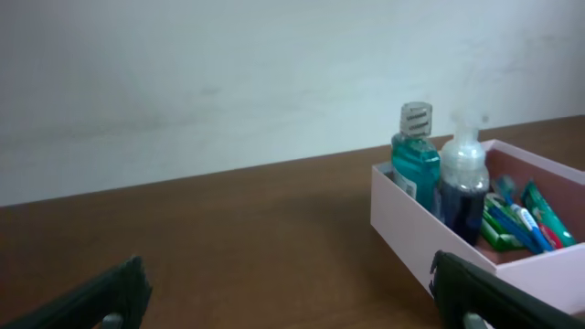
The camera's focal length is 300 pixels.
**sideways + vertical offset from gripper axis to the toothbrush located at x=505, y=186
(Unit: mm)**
Move 287 mm right and 130 mm down.

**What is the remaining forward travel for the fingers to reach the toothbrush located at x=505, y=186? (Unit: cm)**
About 27.6 cm, forward only.

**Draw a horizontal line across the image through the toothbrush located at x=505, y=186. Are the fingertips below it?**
Yes.

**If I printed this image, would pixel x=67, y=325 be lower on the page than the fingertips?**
Yes.

